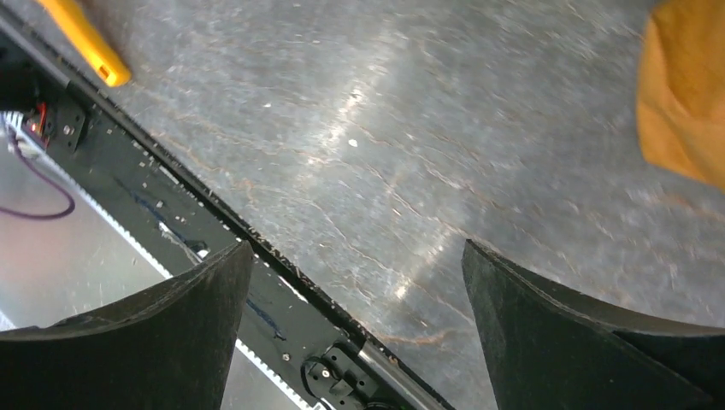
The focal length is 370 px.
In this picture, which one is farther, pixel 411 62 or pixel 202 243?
pixel 202 243

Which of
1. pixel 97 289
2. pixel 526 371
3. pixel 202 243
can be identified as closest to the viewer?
pixel 526 371

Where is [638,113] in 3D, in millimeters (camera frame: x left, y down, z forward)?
(-202, -68, 266)

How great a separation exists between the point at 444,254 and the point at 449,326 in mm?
75

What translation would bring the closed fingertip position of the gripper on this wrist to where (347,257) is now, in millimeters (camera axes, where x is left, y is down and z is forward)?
(12, 36, 232)

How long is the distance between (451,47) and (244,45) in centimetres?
20.3

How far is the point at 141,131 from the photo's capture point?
0.445m

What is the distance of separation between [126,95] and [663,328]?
52.0 centimetres

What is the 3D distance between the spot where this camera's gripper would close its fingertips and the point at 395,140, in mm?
204

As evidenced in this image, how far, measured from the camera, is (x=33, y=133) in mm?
507

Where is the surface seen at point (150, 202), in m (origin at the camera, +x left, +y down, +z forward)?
(0.264, -0.005, 0.458)

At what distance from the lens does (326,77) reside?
34.4cm

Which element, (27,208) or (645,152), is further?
(27,208)

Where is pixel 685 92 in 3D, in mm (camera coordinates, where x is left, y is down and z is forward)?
(-206, -72, 232)

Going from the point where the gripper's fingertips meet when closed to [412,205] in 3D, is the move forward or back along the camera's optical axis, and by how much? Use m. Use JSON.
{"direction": "forward", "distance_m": 0.194}

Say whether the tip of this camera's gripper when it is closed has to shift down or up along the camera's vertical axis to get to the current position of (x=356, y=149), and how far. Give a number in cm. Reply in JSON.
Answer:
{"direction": "up", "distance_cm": 7.1}

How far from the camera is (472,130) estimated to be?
311 mm

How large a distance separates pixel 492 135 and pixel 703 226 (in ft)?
0.546

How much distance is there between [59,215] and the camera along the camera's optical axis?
526 mm

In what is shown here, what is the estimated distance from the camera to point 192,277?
0.105 meters

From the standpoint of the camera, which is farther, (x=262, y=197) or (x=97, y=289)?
(x=97, y=289)

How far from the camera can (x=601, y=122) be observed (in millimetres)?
277

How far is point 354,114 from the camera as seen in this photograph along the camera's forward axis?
34.3cm

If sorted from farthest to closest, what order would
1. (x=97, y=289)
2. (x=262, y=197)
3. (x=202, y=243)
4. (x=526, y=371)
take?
1. (x=97, y=289)
2. (x=202, y=243)
3. (x=262, y=197)
4. (x=526, y=371)

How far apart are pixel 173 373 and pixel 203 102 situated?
1.209 feet

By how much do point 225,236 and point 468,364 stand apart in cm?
29.8

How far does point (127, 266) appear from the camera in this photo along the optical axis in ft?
1.635
